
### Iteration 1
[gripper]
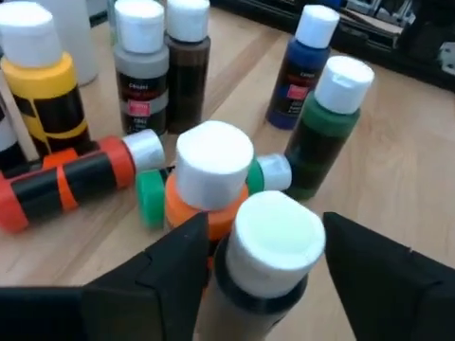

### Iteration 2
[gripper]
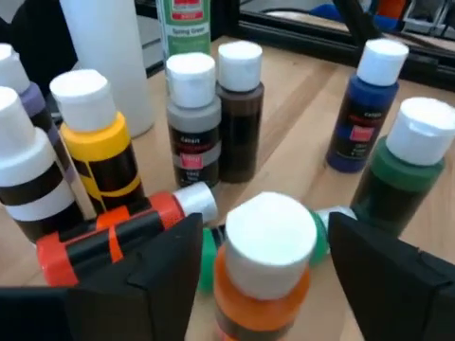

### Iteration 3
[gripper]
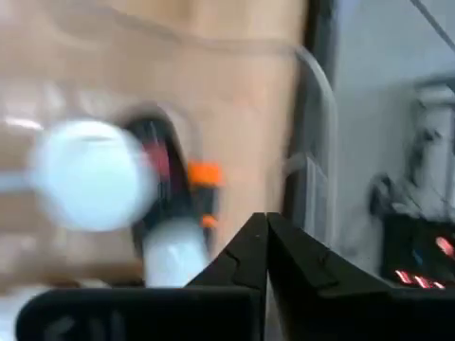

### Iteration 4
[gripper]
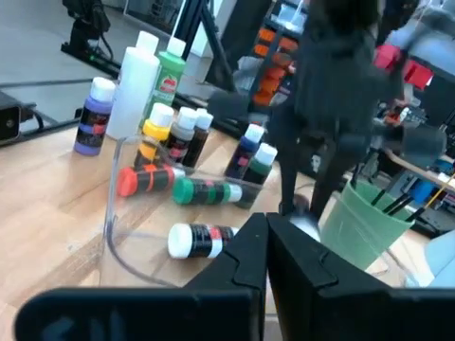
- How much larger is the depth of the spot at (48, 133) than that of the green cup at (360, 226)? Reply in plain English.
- Along the optical axis, the spot at (48, 133) is offset behind the green cup at (360, 226) by 8.0 cm.
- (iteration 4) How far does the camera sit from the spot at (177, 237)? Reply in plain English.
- The distance between the lens and the spot at (177, 237) is 30.7 cm.
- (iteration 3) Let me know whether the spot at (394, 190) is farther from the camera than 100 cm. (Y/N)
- Y
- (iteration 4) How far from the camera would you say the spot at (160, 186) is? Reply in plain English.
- The range from the camera to the spot at (160, 186) is 40.2 cm.
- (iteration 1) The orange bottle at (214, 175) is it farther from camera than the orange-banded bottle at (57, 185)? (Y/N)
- N
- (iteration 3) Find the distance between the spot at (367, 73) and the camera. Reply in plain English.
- The spot at (367, 73) has a depth from the camera of 185.0 cm.
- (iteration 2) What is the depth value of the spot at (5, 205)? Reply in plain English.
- The depth at the spot at (5, 205) is 15.9 cm.
